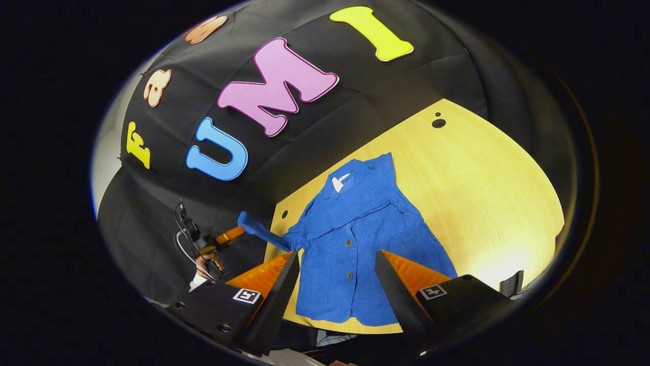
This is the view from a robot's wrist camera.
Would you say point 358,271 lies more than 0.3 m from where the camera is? yep
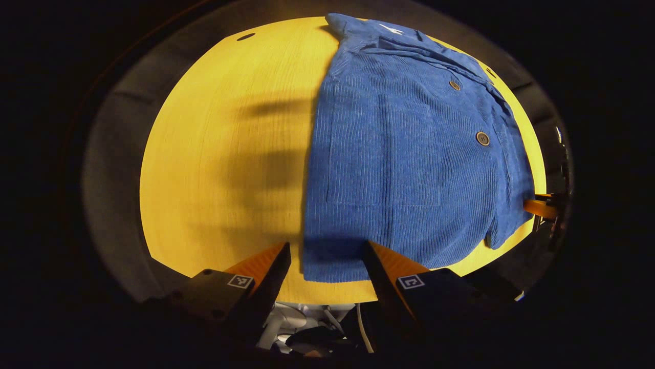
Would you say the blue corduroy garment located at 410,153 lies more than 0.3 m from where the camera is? nope
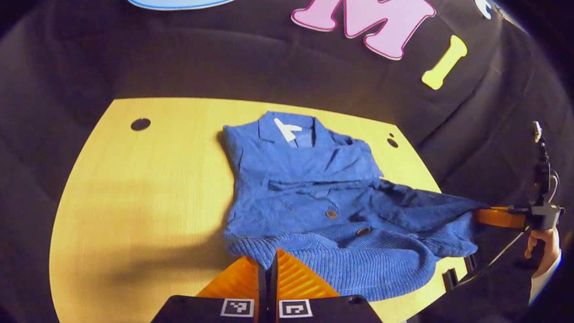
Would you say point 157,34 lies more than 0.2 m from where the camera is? yep
